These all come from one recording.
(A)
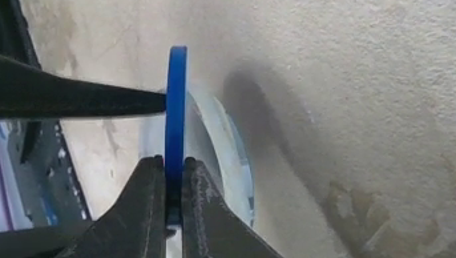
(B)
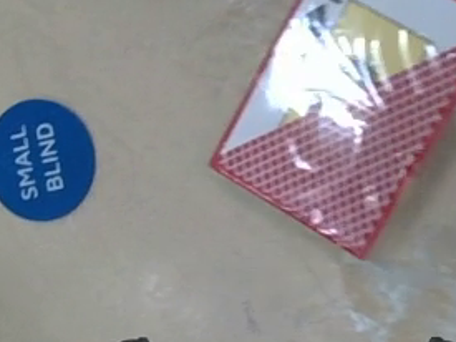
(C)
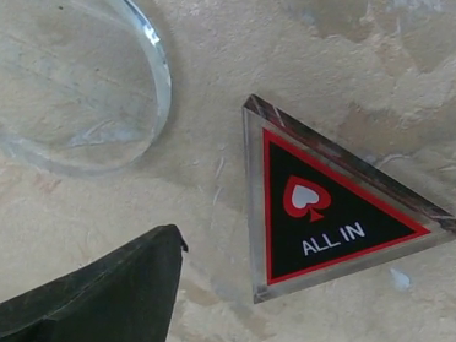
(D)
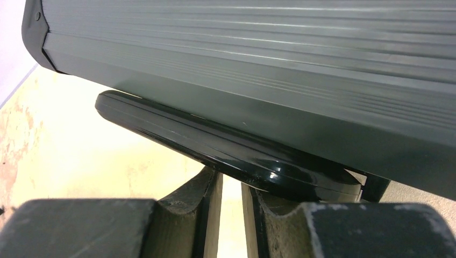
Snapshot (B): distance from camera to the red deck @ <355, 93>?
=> roughly 9.4 inches
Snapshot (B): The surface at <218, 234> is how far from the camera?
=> roughly 10.9 inches
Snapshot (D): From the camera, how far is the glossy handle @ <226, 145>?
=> roughly 2.9 inches
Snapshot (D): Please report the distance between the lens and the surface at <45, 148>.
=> roughly 15.2 inches
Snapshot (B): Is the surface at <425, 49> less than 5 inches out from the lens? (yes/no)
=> no
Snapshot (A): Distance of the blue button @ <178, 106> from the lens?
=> roughly 5.4 inches
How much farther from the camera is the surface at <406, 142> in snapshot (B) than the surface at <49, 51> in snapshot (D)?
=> 3.6 inches
